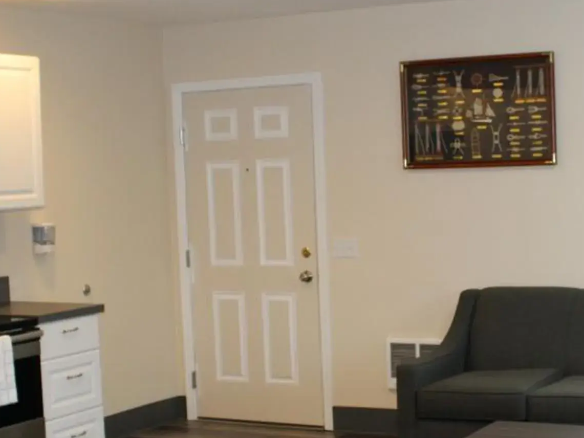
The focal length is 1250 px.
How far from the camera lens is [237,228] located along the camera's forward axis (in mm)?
7653

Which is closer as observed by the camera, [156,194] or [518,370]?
[518,370]

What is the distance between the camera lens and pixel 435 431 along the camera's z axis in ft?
19.8

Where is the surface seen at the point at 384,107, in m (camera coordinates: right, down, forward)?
(0.53, -0.63, 7.13)

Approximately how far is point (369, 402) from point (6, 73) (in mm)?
2727

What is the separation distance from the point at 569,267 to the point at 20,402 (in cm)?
290

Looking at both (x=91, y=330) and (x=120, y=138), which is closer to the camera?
(x=91, y=330)

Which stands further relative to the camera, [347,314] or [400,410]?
[347,314]

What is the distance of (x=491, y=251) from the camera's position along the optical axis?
6.84m

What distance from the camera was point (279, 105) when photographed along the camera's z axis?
7459mm

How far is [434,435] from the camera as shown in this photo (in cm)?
602

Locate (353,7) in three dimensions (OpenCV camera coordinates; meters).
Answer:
(0.35, -1.18, 7.04)

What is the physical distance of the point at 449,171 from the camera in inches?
273

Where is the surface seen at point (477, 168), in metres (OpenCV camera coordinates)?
(1.03, -0.28, 6.85)

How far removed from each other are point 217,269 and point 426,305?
1398 millimetres

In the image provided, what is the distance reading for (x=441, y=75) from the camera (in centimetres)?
691

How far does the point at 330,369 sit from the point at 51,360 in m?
1.95

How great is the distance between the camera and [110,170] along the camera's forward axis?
740cm

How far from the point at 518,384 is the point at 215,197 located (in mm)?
2549

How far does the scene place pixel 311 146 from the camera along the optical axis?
290 inches

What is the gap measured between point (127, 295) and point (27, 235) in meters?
0.93
